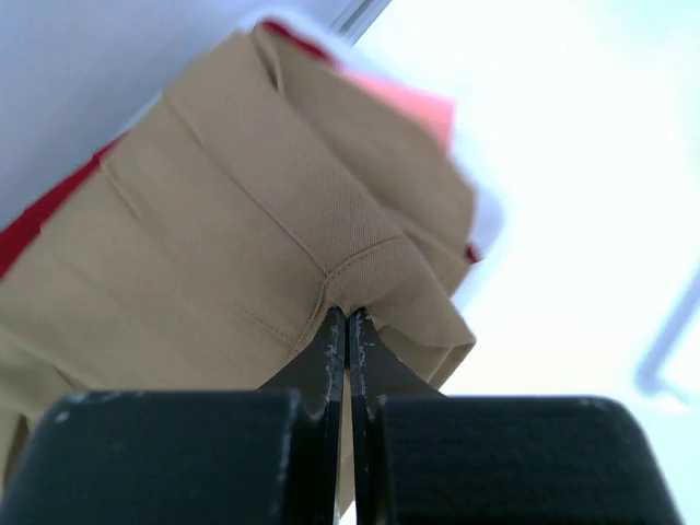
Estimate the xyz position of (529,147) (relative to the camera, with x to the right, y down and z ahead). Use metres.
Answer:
(0.170, -0.115, 0.410)

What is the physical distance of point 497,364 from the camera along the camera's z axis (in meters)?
0.379

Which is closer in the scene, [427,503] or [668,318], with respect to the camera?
[427,503]

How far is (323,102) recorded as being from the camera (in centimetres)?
26.2

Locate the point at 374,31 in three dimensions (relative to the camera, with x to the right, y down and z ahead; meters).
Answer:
(0.021, -0.236, 0.426)

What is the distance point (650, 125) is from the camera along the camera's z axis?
16.48 inches

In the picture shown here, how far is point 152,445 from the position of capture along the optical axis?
0.032 metres

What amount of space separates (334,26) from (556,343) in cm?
37.0

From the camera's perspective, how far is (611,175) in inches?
16.08

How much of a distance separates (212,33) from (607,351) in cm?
43.3

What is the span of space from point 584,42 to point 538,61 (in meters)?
0.055

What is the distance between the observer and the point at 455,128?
0.408m

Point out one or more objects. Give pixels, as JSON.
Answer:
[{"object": "tan-brown skirt", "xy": [253, 209]}]

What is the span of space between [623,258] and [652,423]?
14.7 centimetres

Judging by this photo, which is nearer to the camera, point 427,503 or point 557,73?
point 427,503

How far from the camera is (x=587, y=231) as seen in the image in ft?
1.305

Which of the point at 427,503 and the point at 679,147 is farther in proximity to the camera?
the point at 679,147

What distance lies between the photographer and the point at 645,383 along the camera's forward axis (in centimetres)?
37.4
